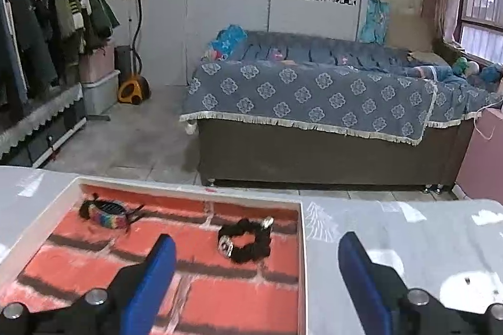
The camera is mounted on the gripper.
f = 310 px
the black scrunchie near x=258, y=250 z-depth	0.336 m
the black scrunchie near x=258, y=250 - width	0.060 m
